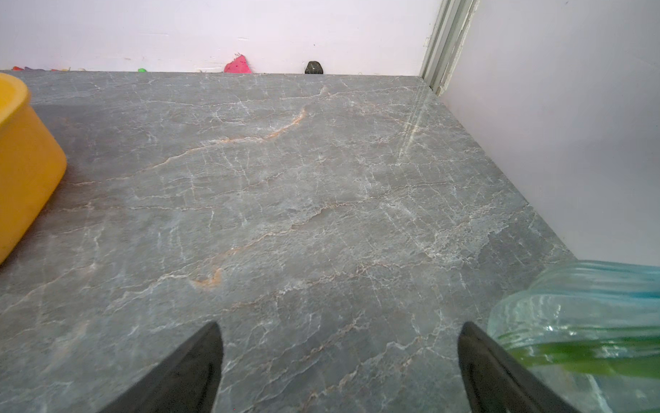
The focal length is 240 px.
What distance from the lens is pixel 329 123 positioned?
0.31m

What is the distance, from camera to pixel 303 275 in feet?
0.60

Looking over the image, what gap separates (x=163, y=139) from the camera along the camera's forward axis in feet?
0.86

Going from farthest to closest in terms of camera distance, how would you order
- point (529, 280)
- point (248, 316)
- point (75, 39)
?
point (75, 39), point (529, 280), point (248, 316)

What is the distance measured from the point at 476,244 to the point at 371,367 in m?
0.14

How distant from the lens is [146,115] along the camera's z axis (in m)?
0.28

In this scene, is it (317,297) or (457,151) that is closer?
(317,297)

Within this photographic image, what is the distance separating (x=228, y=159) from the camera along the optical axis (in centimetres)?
25.1

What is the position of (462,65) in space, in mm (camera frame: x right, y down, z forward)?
(221, -218, 390)

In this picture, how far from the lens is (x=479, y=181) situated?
26.2 cm

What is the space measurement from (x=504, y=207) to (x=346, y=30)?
304 millimetres

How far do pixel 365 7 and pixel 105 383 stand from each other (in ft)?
1.42

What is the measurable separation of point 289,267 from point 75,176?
8.19 inches

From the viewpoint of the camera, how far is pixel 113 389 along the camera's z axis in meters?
0.14

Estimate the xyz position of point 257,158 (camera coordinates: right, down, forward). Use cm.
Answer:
(-7.6, -4.7, 25.5)

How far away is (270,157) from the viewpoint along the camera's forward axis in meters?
0.26

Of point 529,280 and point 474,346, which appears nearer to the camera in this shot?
point 474,346

